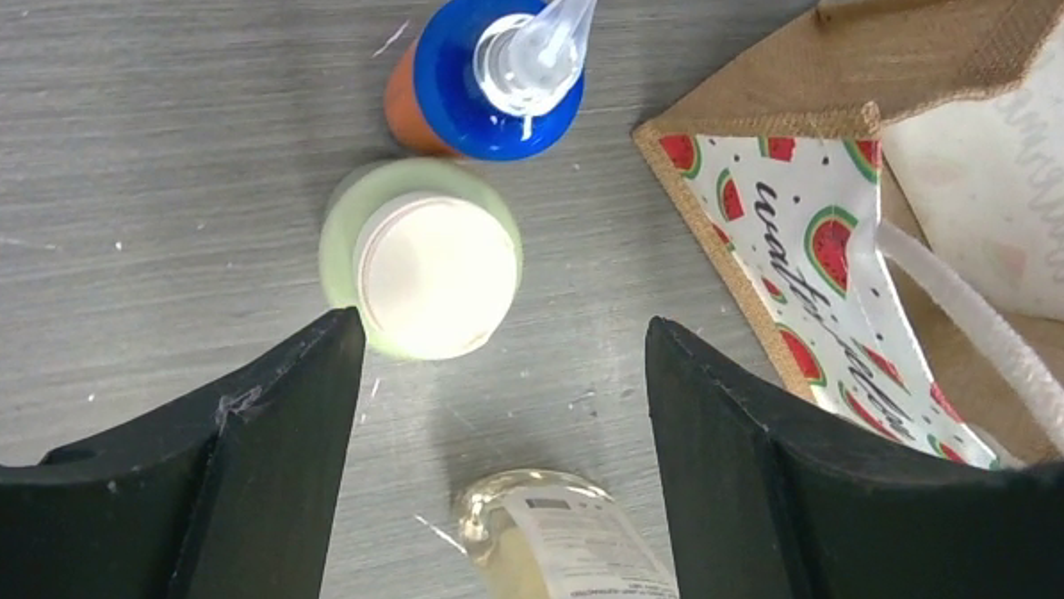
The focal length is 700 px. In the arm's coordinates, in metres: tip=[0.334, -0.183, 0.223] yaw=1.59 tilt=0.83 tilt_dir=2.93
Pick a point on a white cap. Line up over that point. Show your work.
White cap: pixel (437, 264)
Where the gripper would land: (456, 293)
Error right in the image ~ -0.006 m
Error up in the image ~ 0.009 m
Image right, in the arm's axes = (cos(yaw), sin(yaw)) = (cos(1.59), sin(1.59)) = (-0.019, 1.000)
Image up, in the arm's axes = (-sin(yaw), cos(yaw)) = (-1.000, -0.019)
Move = error right * image right + error up * image up = -0.006 * (-0.019, 1.000) + 0.009 * (-1.000, -0.019) = (-0.009, -0.006) m
Target = tip + move = (0.334, -0.183) + (-0.009, -0.006) = (0.325, -0.189) m
Distance to move = sqrt((-0.009)**2 + (-0.006)**2) = 0.011 m
Lined up to begin with (within 0.02 m)? 0.011 < 0.02, so yes
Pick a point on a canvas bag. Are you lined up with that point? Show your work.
Canvas bag: pixel (952, 66)
Where the gripper would land: (456, 293)
Error right in the image ~ 0.209 m
Error up in the image ~ 0.083 m
Image right, in the arm's axes = (cos(yaw), sin(yaw)) = (cos(1.59), sin(1.59)) = (-0.019, 1.000)
Image up, in the arm's axes = (-sin(yaw), cos(yaw)) = (-1.000, -0.019)
Move = error right * image right + error up * image up = 0.209 * (-0.019, 1.000) + 0.083 * (-1.000, -0.019) = (-0.087, 0.207) m
Target = tip + move = (0.334, -0.183) + (-0.087, 0.207) = (0.247, 0.024) m
Distance to move = sqrt((-0.087)**2 + 0.207**2) = 0.225 m
Lined up (within 0.02 m)? 0.225 >= 0.02, so no
